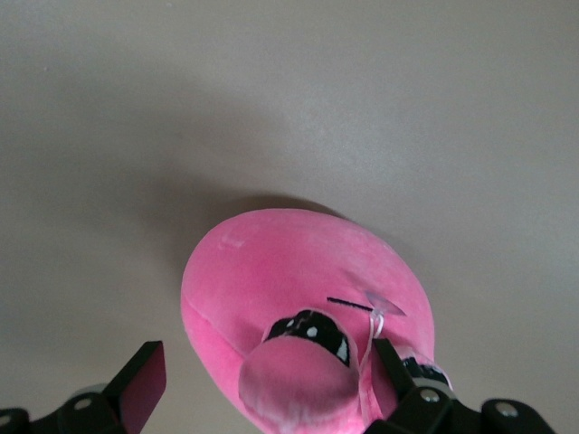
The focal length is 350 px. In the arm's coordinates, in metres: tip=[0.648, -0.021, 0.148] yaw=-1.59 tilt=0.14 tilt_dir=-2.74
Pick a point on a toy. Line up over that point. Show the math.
Toy: at (290, 291)
Spot straight below the gripper: (268, 345)
Error right in the picture ≈ 0.012 m
Error up in the picture ≈ 0.016 m
Picture right, in the arm's axes = (cos(yaw), sin(yaw)) = (cos(-1.59), sin(-1.59)) = (-0.019, -1.000)
Picture up, in the arm's axes = (-sin(yaw), cos(yaw)) = (1.000, -0.019)
Move = error right × picture right + error up × picture up = 0.012 × (-0.019, -1.000) + 0.016 × (1.000, -0.019) = (0.016, -0.012) m
Goal = tip + move = (0.648, -0.021) + (0.016, -0.012) = (0.664, -0.033) m
Distance to move = √(0.016² + (-0.012)²) = 0.02000 m
Lined up before moving (within 0.02 m)? 0.02000 ≥ 0.02, so no
